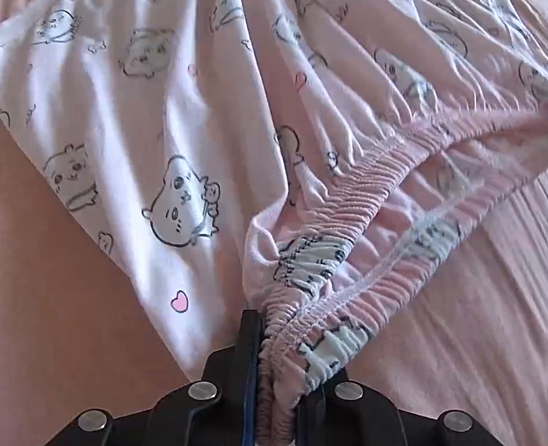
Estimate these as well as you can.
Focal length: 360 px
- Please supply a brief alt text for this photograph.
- Black gripper holding a pink printed garment
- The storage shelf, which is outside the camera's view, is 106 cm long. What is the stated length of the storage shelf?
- 106 cm
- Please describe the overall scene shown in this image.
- A pale pink garment printed with cartoon animals and small hearts lies on a peach-coloured surface. Black gripper fingers at the bottom of the view are pinching its gathered elastic edge.
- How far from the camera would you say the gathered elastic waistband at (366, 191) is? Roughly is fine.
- About 132 millimeters.
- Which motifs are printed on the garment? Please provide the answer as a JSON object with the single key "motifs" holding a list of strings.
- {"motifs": ["cartoon animals", "hearts"]}
